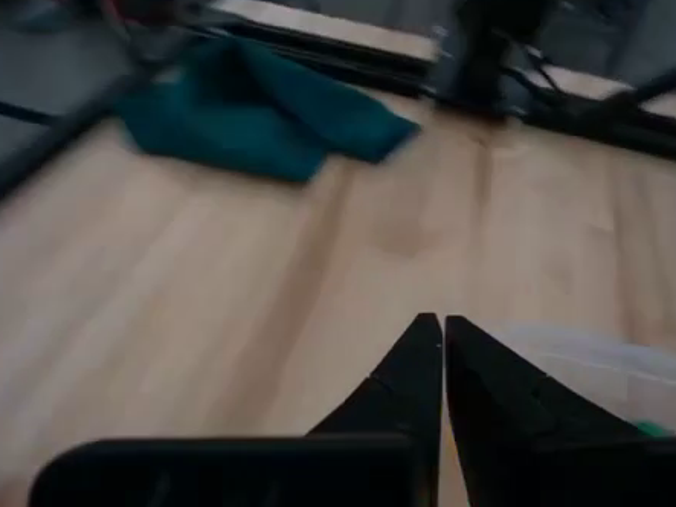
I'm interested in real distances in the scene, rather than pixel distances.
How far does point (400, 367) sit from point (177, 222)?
401mm

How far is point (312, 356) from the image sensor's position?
355 mm

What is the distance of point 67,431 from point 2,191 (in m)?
0.24

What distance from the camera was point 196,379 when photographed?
34.1 centimetres

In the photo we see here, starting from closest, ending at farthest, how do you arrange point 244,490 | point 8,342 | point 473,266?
point 244,490 → point 8,342 → point 473,266

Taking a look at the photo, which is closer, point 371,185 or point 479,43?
point 371,185

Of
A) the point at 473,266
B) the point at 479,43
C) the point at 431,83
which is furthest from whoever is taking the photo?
the point at 431,83

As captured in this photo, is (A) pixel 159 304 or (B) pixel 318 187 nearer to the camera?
(A) pixel 159 304

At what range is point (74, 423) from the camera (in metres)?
0.32

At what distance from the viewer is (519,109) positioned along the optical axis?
59.5 cm

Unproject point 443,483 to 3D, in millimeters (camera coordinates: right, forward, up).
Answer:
(64, 294, -140)

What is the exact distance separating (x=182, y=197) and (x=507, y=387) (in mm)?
441

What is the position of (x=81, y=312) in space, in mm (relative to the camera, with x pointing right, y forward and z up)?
(-183, 377, -42)

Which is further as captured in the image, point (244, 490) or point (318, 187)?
point (318, 187)

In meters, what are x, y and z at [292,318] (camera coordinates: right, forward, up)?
(-0.033, 0.379, -0.049)

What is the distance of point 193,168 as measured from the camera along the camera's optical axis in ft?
1.65

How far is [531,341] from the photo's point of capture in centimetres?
30.4

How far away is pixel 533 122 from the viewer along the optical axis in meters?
0.61

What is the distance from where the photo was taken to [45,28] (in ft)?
9.49

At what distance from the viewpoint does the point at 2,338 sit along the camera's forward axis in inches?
14.15

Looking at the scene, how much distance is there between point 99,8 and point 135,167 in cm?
313.0

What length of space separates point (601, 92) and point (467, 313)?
1.594 ft

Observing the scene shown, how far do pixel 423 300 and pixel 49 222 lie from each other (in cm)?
31.8
